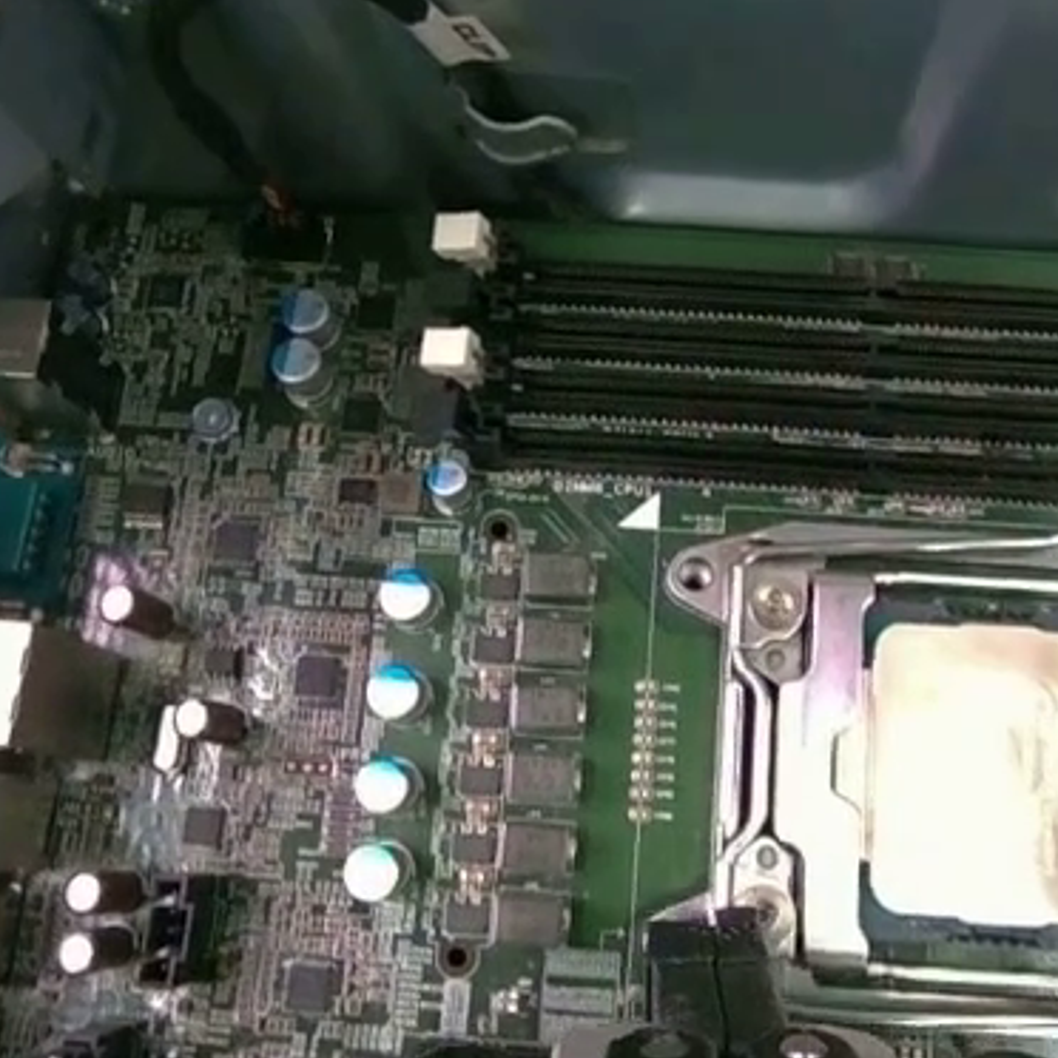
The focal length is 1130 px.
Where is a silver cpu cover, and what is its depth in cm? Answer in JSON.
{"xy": [994, 814], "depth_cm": 16.5}
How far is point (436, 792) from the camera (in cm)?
17.3
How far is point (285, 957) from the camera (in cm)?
16.7
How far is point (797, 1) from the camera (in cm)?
15.0
